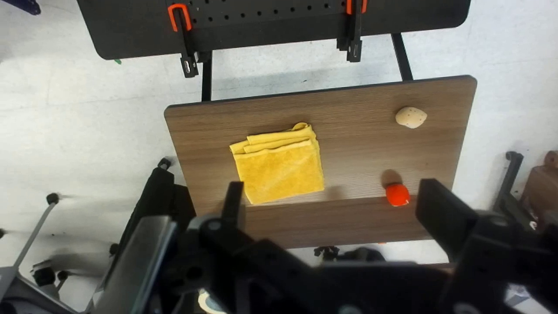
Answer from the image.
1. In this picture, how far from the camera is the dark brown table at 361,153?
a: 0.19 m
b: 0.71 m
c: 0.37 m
b
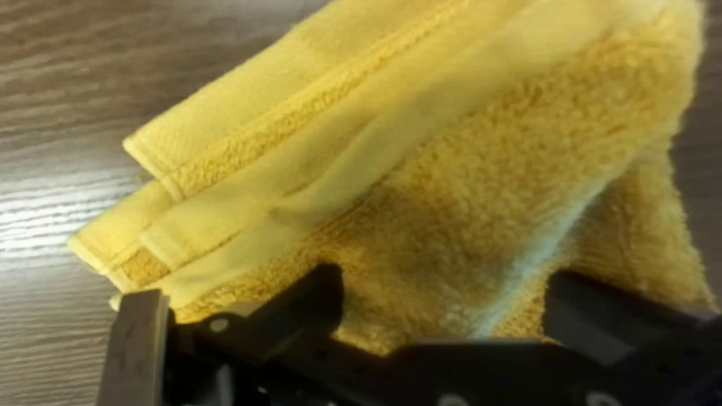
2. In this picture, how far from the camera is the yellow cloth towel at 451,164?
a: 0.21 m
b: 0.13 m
b
